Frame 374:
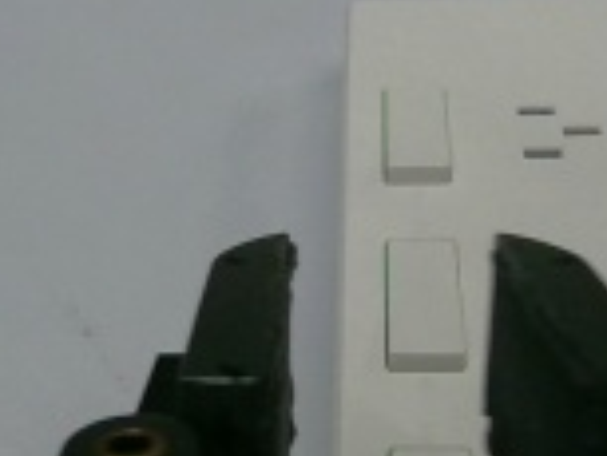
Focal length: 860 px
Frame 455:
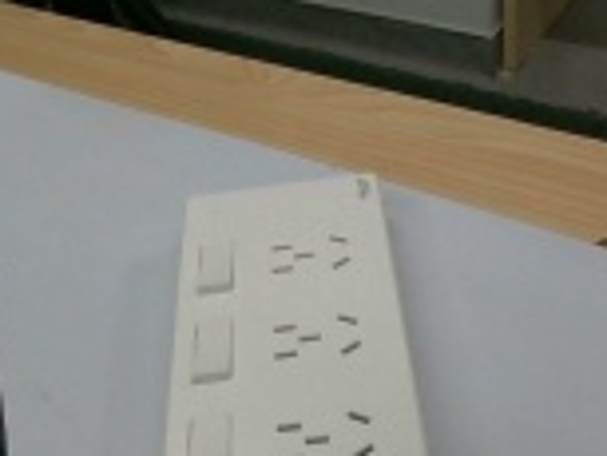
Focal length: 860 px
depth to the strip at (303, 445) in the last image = 273 mm.
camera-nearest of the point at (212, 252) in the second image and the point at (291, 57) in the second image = The point at (212, 252) in the second image.
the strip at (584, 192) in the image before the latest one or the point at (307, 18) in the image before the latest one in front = The strip at (584, 192) in the image before the latest one.
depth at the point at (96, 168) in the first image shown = 222 mm.
